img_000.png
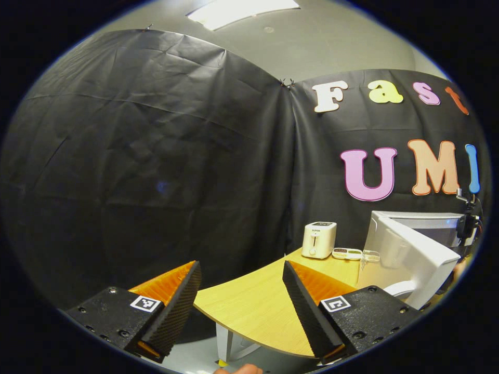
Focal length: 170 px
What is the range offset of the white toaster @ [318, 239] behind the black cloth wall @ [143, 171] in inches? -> Approximately 6.7 inches.
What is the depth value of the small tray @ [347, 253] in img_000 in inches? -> Approximately 22.8 inches.
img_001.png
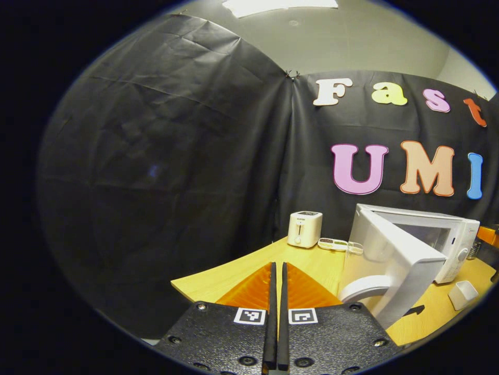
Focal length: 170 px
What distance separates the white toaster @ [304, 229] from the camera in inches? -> Approximately 25.1 inches.
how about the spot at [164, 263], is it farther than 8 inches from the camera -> Yes.
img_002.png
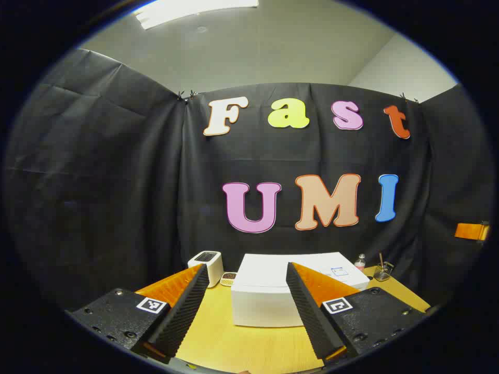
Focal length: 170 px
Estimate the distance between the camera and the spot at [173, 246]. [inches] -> Approximately 33.3 inches.
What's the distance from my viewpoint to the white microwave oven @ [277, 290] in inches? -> Approximately 13.6 inches.
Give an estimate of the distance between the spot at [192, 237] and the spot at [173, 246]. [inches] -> Approximately 5.3 inches.
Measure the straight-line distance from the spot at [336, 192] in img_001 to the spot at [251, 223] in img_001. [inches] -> Approximately 19.0 inches.
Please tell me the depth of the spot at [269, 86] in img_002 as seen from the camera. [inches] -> Approximately 36.0 inches.
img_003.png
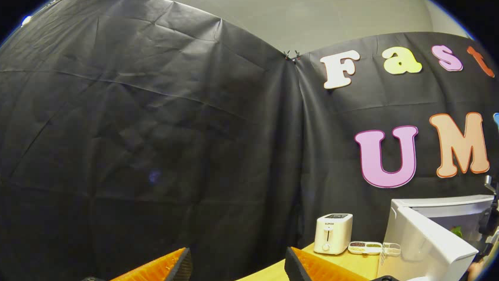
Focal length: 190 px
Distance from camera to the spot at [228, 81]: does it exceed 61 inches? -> No.
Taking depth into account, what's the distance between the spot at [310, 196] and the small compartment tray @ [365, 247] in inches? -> Approximately 17.0 inches.
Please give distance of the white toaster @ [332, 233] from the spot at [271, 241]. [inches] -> Approximately 11.4 inches.
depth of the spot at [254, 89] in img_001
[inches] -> Approximately 30.3 inches.
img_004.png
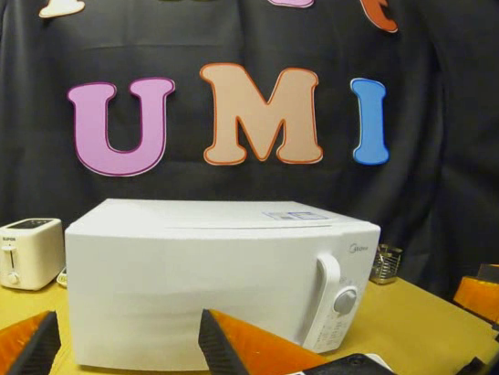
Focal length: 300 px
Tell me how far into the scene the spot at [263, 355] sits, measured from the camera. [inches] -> Approximately 4.2 inches.
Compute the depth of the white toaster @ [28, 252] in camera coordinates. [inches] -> Approximately 18.6 inches.
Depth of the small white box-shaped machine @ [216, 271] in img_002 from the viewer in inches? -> Approximately 28.1 inches.
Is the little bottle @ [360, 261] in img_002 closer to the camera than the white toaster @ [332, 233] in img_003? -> No.
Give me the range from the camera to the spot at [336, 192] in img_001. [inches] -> Approximately 30.8 inches.
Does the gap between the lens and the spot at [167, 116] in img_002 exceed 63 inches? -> No.
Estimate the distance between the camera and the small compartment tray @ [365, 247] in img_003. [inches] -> Approximately 20.0 inches.
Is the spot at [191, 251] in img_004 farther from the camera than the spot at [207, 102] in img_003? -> No.
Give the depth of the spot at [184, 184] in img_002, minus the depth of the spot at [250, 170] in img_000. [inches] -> 7.7 inches.
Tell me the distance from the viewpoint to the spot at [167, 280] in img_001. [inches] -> Approximately 18.7 inches.
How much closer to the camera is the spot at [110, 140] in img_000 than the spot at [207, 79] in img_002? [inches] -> 26.8 inches.
